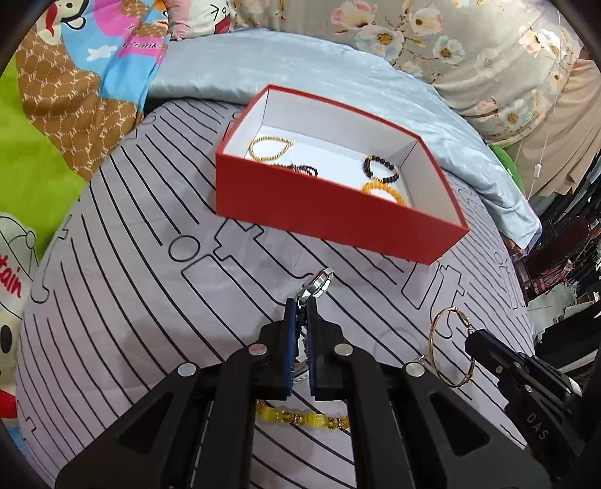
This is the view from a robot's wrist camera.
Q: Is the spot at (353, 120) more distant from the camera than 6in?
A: Yep
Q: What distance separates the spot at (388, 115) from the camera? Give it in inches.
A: 14.5
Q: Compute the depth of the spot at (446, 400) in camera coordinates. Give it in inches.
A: 1.9
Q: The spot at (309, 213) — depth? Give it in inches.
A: 7.1
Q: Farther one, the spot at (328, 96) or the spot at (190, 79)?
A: spot at (328, 96)
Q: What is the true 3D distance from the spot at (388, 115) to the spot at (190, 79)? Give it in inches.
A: 14.1
